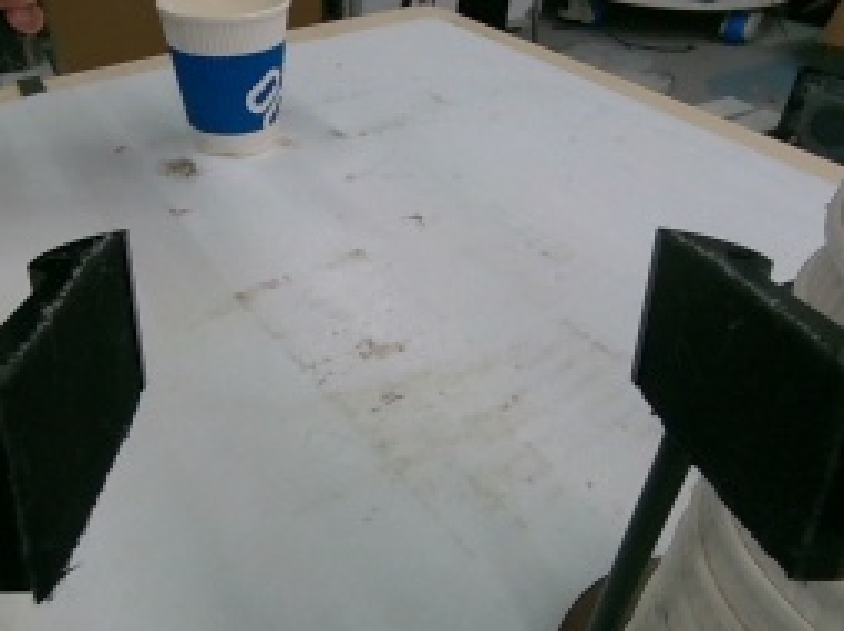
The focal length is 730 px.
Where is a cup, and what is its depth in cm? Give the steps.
Pixel: (217, 84)
Opposite edges: (174, 68), (280, 68)
Apparent size = 280 - 174 = 106 px
Actual size ≈ 6.5 cm
Depth = focal length · actual size / apparent size = 730 · 6.5 / 106 = 44.8 cm
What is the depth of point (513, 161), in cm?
46.9
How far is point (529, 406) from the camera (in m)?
0.296
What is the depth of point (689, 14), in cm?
304.2
